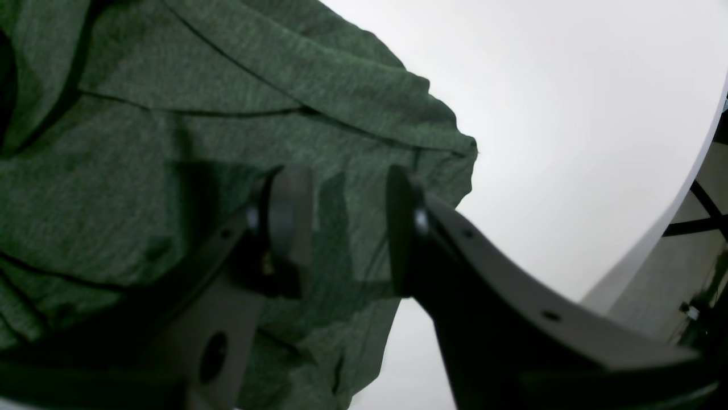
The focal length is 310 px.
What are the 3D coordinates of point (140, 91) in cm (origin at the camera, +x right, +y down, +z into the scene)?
(-9.5, -4.8, 13.2)

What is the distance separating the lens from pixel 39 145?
0.13 metres

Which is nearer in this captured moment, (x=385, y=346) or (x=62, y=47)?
(x=62, y=47)

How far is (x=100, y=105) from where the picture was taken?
0.427 ft

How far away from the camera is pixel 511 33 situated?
17.8cm

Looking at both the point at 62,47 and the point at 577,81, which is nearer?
the point at 62,47

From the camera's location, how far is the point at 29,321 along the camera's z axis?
0.475 feet

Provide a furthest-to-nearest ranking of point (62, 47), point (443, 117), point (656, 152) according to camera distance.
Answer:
point (656, 152) → point (443, 117) → point (62, 47)

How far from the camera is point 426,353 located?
0.24 m

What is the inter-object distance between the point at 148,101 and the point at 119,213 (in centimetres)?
5.5

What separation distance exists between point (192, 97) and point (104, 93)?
0.03 metres

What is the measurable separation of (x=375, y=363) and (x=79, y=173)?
195mm

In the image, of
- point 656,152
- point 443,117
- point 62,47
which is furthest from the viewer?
point 656,152

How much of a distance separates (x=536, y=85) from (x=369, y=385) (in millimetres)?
234

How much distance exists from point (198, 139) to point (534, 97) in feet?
0.64

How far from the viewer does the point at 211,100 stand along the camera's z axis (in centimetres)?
14.1

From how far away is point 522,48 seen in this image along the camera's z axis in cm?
18.3

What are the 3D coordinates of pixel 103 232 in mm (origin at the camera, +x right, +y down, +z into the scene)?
(-122, 13, 145)

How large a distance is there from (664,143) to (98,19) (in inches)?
14.81

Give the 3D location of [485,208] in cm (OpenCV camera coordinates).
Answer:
(8.3, 0.2, 21.2)

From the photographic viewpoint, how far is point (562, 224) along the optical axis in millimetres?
241

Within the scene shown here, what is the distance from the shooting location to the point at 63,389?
38 mm

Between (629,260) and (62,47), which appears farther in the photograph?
(629,260)
